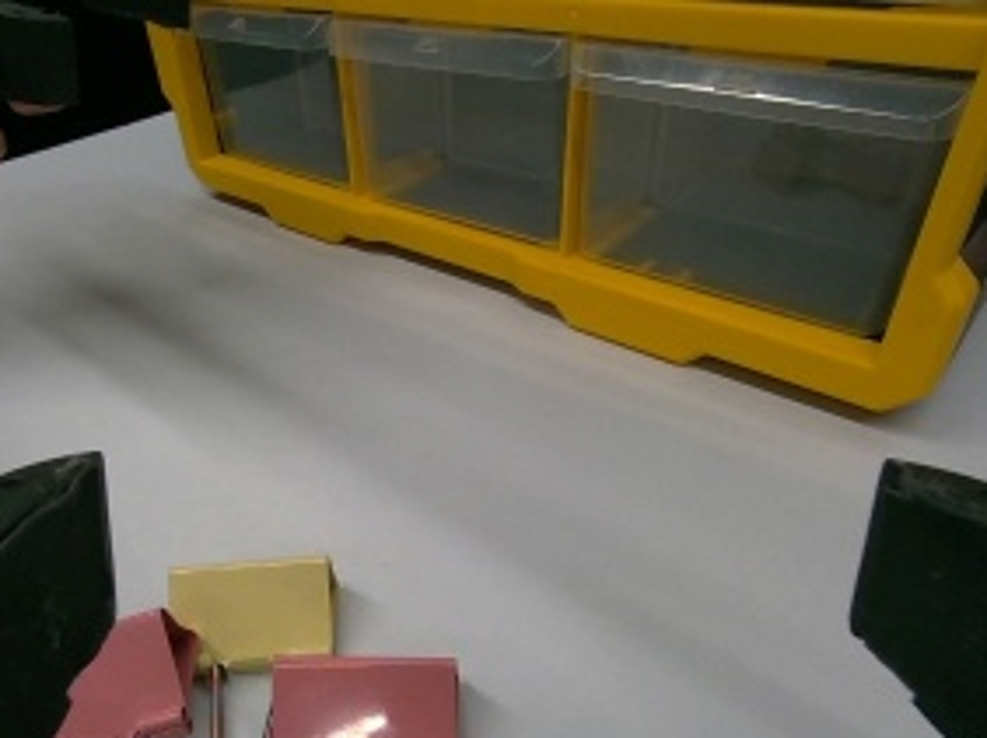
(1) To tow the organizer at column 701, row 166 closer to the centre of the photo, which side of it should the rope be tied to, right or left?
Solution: left
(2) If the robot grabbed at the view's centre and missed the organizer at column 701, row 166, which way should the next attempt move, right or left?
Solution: right
